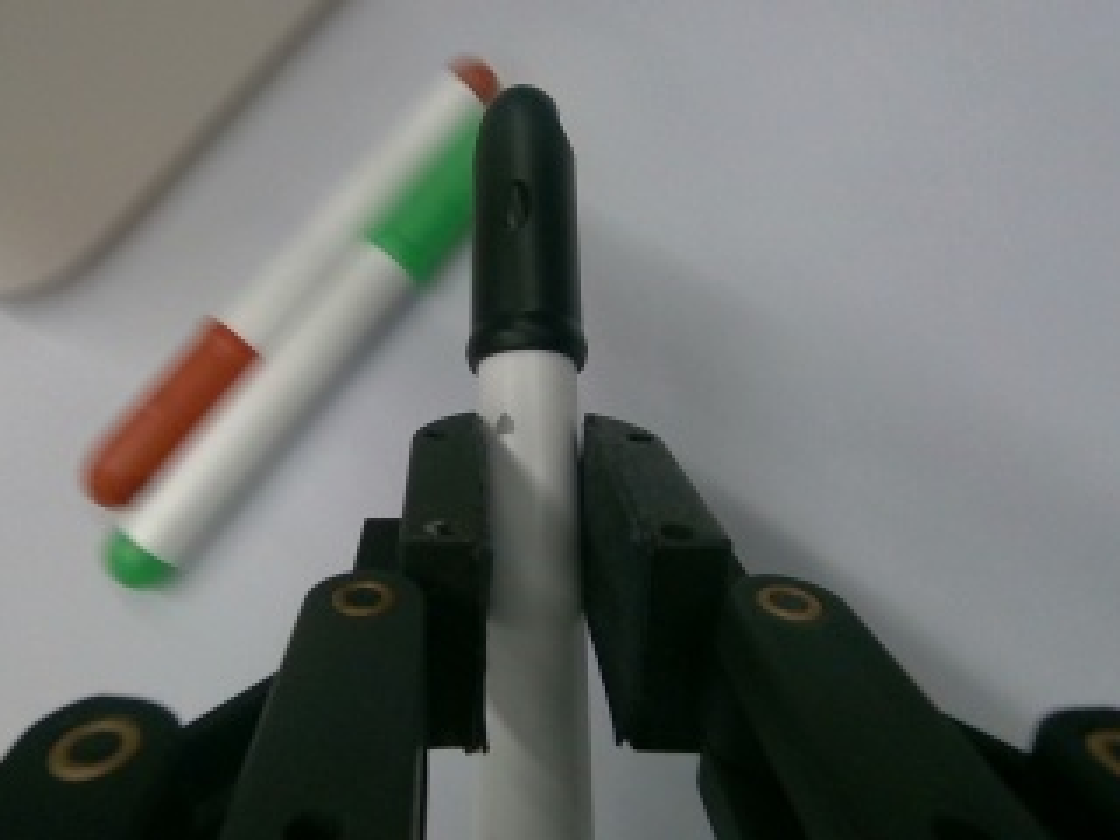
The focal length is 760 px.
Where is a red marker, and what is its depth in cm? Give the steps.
Position in the image: (173, 414)
Opposite edges: (92, 495), (491, 73)
Size in pixels = √((491 − 92)² + (495 − 73)²) = 581 px
Actual size ≈ 13.1 cm
Distance = focal length × actual size / size in pixels = 760 × 13.1 / 581 = 17.1 cm
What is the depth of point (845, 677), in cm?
5.9
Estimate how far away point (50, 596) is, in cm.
16.8
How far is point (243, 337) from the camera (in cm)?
16.4
